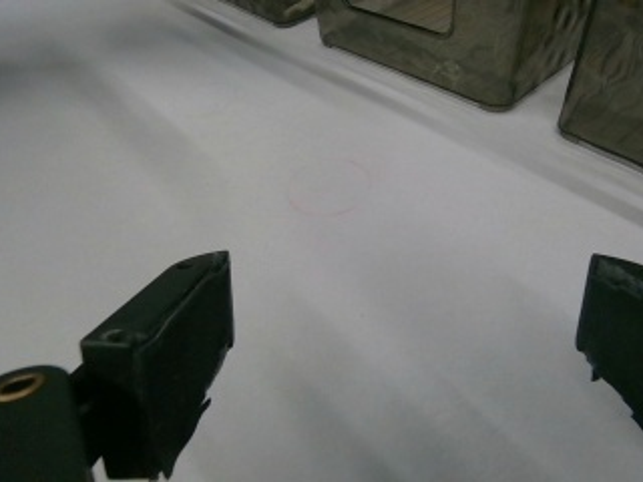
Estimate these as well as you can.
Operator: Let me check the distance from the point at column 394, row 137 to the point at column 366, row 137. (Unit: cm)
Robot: 1.4 centimeters
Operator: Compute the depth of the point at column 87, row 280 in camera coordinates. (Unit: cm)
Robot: 18.9 centimeters
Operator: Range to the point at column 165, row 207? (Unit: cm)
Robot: 21.1 centimeters
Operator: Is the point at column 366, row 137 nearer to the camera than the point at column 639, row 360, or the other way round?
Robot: The point at column 639, row 360
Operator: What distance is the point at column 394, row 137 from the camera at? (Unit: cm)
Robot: 21.9 centimeters
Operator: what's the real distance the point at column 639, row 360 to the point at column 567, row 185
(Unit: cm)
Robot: 12.6 centimeters
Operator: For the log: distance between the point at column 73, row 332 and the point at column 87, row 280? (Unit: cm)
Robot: 2.5 centimeters
